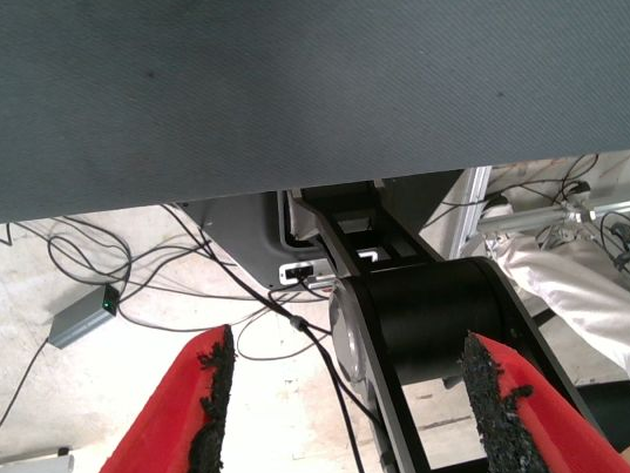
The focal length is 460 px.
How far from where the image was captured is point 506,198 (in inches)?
51.43

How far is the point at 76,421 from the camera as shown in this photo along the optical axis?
1655 mm

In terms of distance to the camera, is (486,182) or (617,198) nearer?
(486,182)

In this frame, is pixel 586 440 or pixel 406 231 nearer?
pixel 586 440

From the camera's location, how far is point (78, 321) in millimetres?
1298

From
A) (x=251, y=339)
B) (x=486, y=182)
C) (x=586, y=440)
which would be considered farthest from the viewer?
(x=251, y=339)

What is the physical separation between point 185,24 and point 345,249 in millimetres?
505

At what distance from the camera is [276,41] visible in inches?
4.76

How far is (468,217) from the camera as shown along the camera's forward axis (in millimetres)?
1306

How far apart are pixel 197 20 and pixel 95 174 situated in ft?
0.174

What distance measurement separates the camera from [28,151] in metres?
0.123

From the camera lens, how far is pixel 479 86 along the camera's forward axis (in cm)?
14.4

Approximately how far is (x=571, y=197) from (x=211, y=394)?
148.5 cm

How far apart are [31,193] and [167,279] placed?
4.182 ft

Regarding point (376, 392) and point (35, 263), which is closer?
point (376, 392)

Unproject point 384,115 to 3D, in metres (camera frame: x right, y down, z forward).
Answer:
(0.021, -0.037, 0.142)

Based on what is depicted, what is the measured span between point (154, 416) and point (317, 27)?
0.334 ft

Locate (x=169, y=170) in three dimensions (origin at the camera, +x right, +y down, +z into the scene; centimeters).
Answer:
(-4.4, -2.0, 13.6)

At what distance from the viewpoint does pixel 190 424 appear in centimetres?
6.6

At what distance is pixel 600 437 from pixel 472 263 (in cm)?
44.8

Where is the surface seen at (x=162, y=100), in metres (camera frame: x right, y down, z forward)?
(-0.042, -0.037, 0.123)

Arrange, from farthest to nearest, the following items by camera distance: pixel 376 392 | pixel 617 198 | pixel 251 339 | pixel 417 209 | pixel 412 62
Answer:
pixel 251 339 > pixel 617 198 > pixel 417 209 > pixel 376 392 > pixel 412 62

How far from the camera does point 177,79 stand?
121 mm
